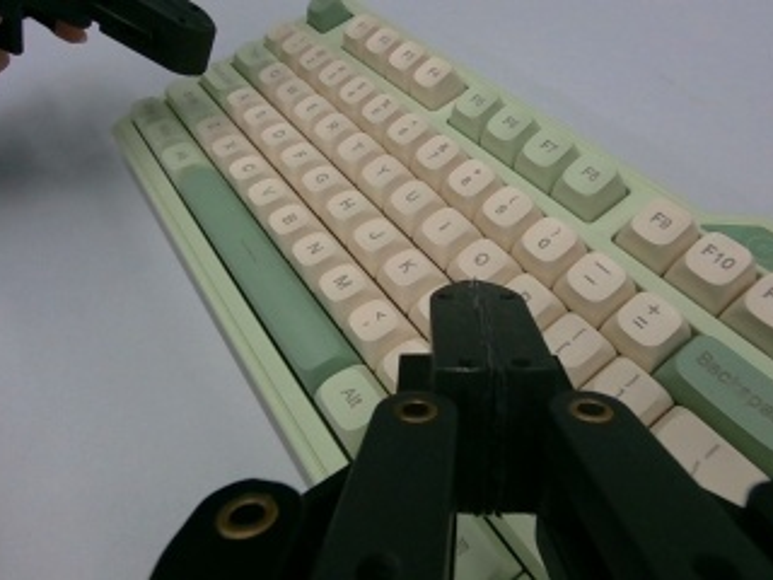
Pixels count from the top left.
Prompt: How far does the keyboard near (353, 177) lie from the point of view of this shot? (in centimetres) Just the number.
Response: 19.9

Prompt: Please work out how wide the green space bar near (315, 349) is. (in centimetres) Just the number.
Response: 1.7

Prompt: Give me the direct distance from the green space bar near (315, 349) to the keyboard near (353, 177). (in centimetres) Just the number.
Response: 7.5

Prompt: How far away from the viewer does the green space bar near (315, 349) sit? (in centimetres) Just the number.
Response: 15.5

